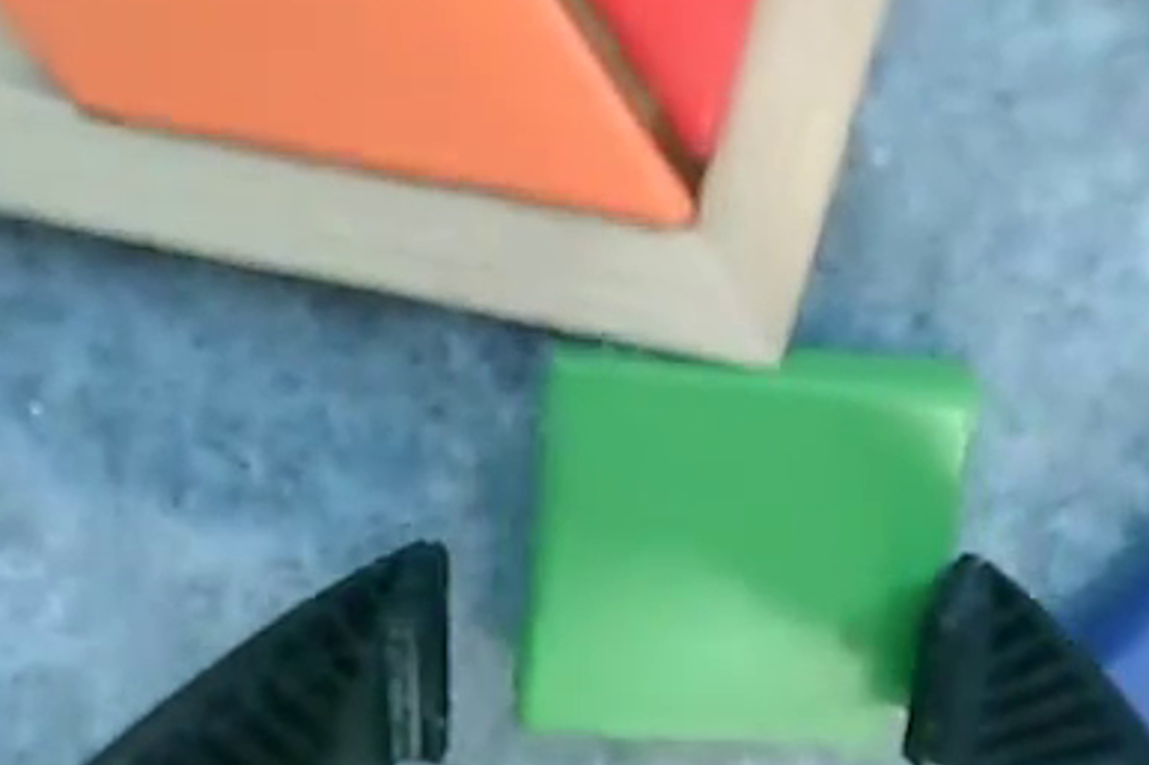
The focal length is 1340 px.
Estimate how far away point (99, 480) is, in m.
0.121
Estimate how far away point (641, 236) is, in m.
0.103
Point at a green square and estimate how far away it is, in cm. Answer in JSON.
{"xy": [748, 528], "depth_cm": 11.0}
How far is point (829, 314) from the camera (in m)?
0.114
